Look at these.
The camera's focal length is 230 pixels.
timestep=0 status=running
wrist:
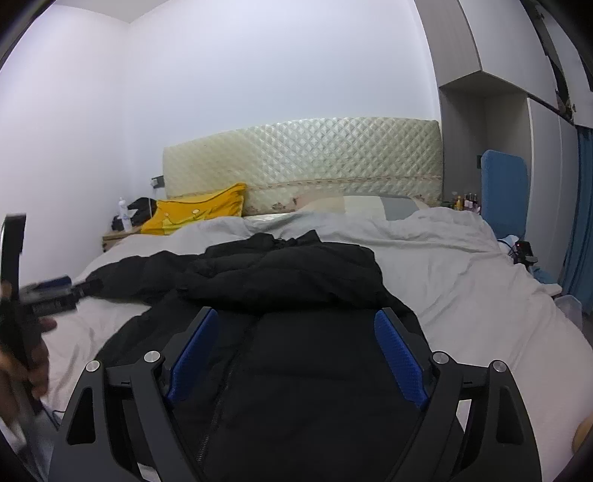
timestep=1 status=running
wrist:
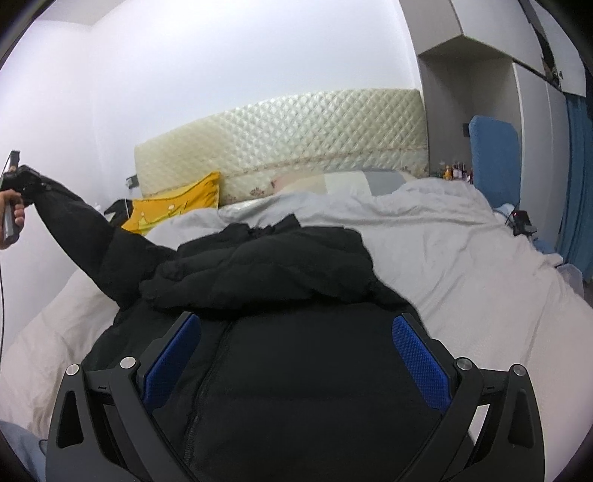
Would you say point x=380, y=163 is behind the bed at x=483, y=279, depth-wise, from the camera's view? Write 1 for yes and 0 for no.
1

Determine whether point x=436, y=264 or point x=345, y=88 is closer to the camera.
point x=436, y=264

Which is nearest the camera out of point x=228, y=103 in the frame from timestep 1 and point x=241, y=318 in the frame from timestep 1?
point x=241, y=318 in the frame from timestep 1

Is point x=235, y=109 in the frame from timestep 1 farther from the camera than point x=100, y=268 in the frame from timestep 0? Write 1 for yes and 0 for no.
1

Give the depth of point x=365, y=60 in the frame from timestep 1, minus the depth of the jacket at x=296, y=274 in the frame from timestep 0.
521 mm

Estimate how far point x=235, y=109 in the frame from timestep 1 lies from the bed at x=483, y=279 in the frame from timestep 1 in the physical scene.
1230 mm

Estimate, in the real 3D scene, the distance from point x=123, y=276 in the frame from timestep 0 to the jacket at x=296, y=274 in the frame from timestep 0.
504 mm

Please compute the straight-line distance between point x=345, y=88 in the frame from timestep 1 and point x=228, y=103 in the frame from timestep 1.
637 mm

